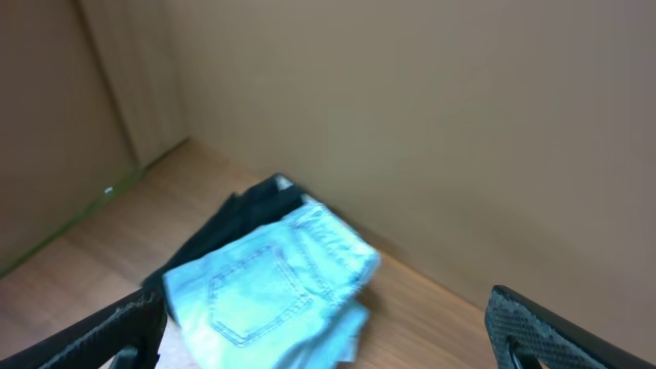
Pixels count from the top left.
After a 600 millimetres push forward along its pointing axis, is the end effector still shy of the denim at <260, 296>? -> No
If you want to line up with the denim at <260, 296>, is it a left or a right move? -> Left, judging by the image.
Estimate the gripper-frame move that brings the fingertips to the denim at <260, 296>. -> Move 92 millimetres left, 265 millimetres down and 271 millimetres forward.
